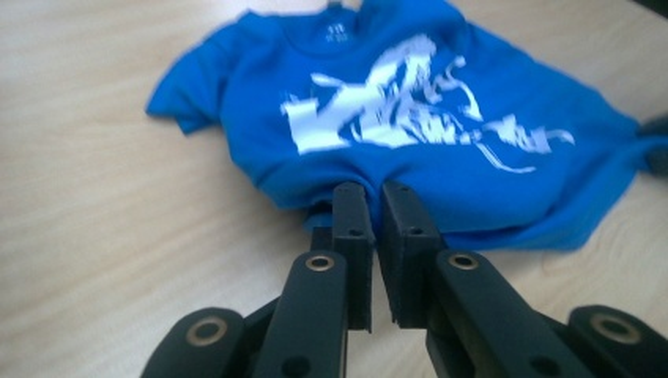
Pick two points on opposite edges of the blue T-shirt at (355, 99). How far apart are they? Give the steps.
Actual span ≈ 28.0 cm
Edge pixels: (228, 23), (586, 238)
Span in pixels = √((586 − 228)² + (238 − 23)²) = 418 px
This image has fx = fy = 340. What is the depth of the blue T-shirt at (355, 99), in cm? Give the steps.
Distance = focal length × actual span ÷ span in pixels = 340 × 28.0 ÷ 418 = 22.8 cm
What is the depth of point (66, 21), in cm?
27.3
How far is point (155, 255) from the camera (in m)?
0.18
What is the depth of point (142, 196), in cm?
19.4
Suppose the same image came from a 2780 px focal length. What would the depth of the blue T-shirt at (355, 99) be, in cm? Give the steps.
Distance = focal length × actual span ÷ span in pixels = 2780 × 28.0 ÷ 418 = 186.2 cm
